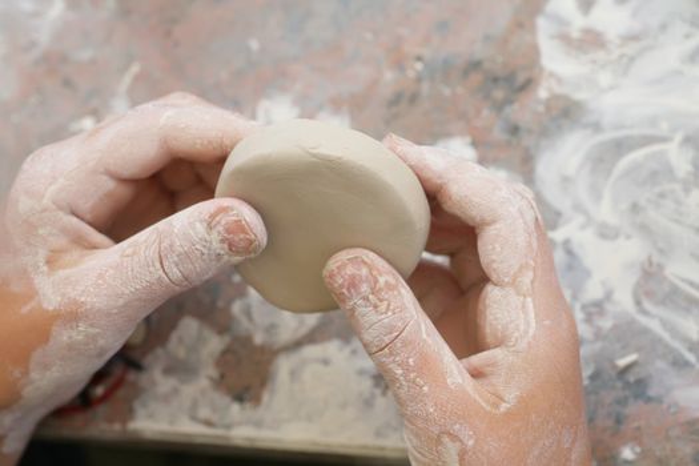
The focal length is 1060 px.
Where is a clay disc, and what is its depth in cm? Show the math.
Location: (322, 205)
Endpoints: (216, 192), (429, 221)
Span in the image = sqrt((429 - 216)^2 + (221 - 192)^2) = 215 px
Real span ≈ 7.0 cm
Distance = focal length * real span / span in the image = 1060 * 7.0 / 215 = 34.5 cm
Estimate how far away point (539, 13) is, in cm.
45.5
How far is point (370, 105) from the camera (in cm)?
45.5
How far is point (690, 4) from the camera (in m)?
0.45
